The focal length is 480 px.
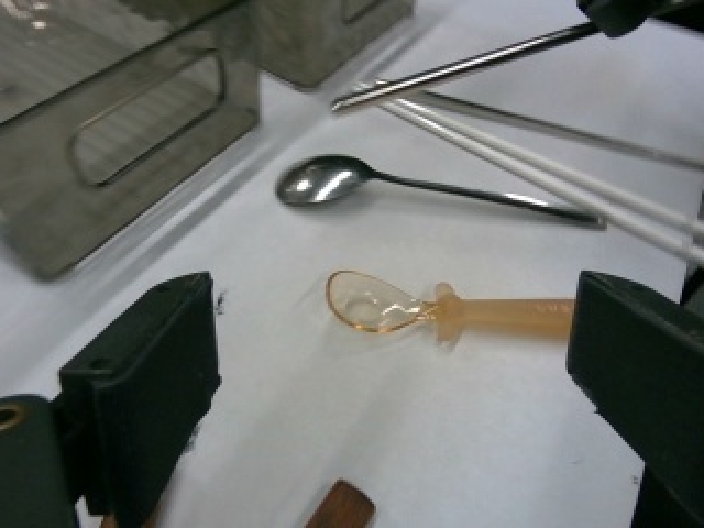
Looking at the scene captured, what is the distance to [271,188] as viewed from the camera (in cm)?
25.4

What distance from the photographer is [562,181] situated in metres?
0.28

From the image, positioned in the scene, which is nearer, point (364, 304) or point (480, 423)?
point (480, 423)

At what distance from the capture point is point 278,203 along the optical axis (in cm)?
24.8

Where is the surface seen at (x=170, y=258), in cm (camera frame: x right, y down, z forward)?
(-8.4, -0.3, 22.1)

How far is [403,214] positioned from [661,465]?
188mm

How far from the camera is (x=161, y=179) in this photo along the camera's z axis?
0.756ft

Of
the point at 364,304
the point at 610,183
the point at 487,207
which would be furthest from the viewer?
the point at 610,183

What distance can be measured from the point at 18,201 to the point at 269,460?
0.13 meters

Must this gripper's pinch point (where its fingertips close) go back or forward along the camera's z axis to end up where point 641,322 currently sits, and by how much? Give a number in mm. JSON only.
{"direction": "back", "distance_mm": 35}

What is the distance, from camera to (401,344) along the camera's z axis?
206 mm

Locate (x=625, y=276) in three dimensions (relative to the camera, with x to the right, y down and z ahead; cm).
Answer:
(14.1, 0.6, 24.3)

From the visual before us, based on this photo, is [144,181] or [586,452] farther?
[144,181]

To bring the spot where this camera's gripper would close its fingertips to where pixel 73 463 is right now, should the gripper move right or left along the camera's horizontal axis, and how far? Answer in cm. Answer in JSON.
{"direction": "left", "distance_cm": 4.7}

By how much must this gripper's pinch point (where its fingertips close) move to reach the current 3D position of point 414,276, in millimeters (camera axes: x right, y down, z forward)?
(19, -2, 116)

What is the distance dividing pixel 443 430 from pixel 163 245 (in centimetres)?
14.9

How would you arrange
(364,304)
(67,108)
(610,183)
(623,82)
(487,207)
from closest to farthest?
(67,108), (364,304), (487,207), (610,183), (623,82)

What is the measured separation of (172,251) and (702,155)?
0.34 meters

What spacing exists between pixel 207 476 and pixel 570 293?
0.593 feet

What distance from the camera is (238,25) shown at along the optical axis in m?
0.22

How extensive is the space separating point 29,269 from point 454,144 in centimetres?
23.1

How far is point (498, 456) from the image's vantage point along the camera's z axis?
182 mm

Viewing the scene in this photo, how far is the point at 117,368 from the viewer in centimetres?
6.4

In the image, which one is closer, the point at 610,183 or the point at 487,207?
the point at 487,207

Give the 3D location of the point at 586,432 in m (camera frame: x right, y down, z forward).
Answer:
(0.095, 0.068, 0.191)

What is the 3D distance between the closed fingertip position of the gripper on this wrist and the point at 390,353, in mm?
95

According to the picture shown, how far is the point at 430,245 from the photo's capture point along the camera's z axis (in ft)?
0.79
